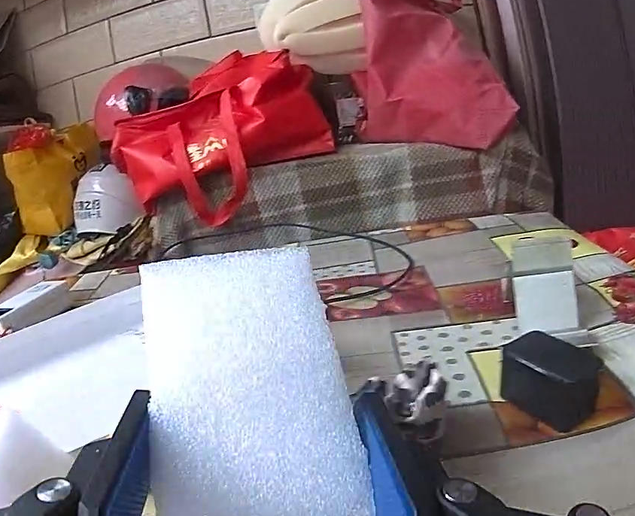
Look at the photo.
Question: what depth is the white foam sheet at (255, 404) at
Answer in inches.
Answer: 4.2 in

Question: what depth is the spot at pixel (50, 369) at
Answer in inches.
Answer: 15.4 in

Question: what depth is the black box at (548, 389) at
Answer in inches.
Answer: 9.6 in

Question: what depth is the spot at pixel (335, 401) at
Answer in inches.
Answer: 4.3 in

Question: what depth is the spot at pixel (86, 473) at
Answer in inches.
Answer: 2.9 in

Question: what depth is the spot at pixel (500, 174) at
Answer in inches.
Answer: 28.4 in

